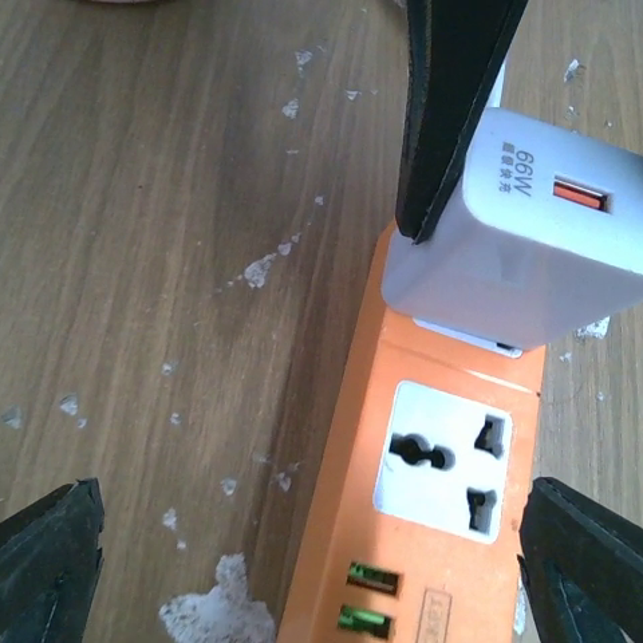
> A sideways reach starts at the plug at pixel column 565, row 228 and ends at the orange power strip at pixel column 386, row 575. Which image direction is that, left or right?
Options: right | left
left
> Seen by the camera, which item is not farther left, the plug at pixel column 565, row 228 or the orange power strip at pixel column 386, row 575?
Options: the orange power strip | the plug
the plug
